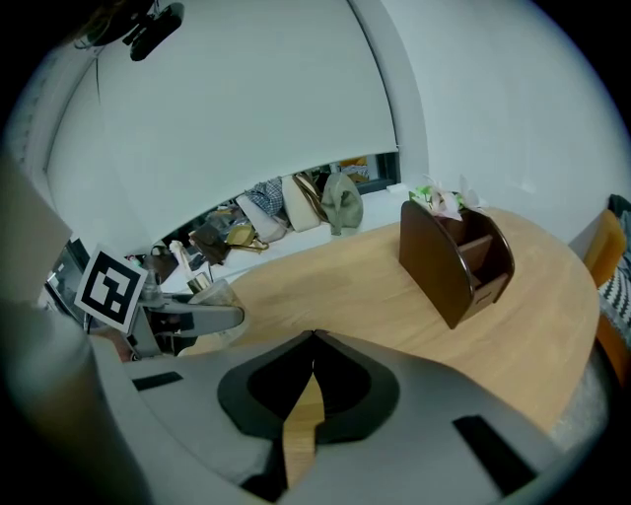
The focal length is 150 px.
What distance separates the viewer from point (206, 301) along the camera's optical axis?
0.527 ft

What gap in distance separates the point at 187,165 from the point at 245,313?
912mm

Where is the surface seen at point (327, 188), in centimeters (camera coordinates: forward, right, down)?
(66.8, 5.8, -30.9)

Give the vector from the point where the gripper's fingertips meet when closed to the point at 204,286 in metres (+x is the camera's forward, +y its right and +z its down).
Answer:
(0.064, -0.141, -0.010)

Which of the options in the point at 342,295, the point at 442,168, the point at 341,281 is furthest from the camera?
the point at 442,168

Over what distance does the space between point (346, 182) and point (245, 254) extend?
1.915 ft

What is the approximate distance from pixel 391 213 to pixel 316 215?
0.38m

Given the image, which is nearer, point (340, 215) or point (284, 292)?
point (284, 292)

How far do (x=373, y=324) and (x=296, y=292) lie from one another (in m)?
0.15

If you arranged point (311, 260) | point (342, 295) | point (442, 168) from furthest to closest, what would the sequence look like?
1. point (442, 168)
2. point (311, 260)
3. point (342, 295)

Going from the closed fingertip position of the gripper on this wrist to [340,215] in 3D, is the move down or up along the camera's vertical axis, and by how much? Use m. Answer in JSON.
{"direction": "up", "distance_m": 0.206}

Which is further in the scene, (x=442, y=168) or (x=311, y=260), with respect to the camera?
(x=442, y=168)

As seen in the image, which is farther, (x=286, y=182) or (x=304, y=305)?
(x=286, y=182)

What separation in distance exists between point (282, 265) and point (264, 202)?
352 millimetres

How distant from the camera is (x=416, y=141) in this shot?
1.856ft

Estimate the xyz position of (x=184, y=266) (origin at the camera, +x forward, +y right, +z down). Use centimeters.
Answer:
(71.6, -77.2, 7.3)

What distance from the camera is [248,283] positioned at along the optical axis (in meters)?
0.35

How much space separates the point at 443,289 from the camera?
0.505 ft

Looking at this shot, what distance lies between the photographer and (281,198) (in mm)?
601

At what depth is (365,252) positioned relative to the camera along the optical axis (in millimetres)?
324

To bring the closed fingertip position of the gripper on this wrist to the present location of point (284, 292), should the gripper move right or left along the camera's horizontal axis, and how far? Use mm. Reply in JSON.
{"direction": "left", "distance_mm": 56}

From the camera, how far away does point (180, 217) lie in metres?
0.72

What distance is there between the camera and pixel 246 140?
23.32 inches

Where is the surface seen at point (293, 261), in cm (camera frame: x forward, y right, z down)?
(37.8, -5.7, 1.9)

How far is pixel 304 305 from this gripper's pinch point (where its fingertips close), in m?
0.15

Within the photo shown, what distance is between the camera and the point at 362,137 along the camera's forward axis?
0.65 m

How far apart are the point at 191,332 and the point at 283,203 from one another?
585mm
